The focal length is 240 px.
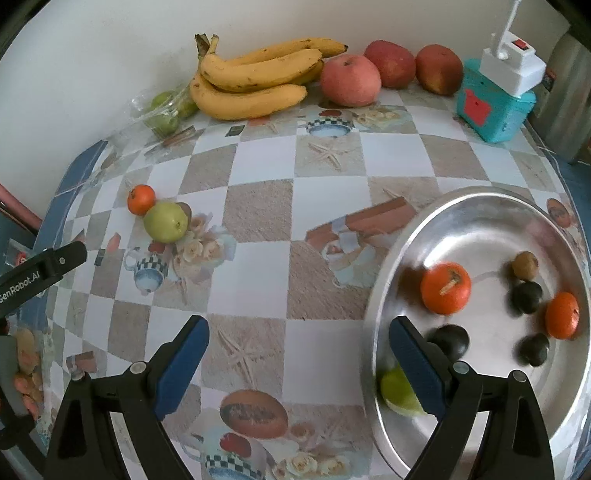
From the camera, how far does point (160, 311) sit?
0.619ft

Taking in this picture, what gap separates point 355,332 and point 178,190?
9.28 inches

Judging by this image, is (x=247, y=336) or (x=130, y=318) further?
(x=130, y=318)

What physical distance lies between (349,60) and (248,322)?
0.292 metres

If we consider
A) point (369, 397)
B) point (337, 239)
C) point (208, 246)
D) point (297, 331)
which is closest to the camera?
point (369, 397)

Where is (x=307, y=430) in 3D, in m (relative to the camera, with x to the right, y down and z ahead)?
(0.008, 0.132, 0.127)

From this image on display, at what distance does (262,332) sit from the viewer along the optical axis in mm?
165

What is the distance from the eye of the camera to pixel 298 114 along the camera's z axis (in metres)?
0.264

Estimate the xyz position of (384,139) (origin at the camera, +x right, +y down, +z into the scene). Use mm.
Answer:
(92, -106, 221)

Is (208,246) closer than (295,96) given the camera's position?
Yes

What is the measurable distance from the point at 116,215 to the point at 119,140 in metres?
0.186

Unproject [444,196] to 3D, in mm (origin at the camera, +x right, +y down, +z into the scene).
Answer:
(109, -33, 148)

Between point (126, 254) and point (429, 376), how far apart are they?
29.8 cm

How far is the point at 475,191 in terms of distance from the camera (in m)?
0.143

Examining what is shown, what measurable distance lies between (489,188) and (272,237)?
0.618ft

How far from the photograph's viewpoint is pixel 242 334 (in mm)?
167

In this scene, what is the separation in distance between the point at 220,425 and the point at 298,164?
24.1cm

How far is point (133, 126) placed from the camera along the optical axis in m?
0.273

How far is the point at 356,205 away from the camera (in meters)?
0.194

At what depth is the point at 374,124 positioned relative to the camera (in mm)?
233

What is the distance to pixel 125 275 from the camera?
0.216m

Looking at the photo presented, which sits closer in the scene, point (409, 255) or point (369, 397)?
point (369, 397)

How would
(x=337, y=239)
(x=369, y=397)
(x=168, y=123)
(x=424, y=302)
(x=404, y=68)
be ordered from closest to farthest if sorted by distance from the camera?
(x=369, y=397) < (x=424, y=302) < (x=337, y=239) < (x=404, y=68) < (x=168, y=123)
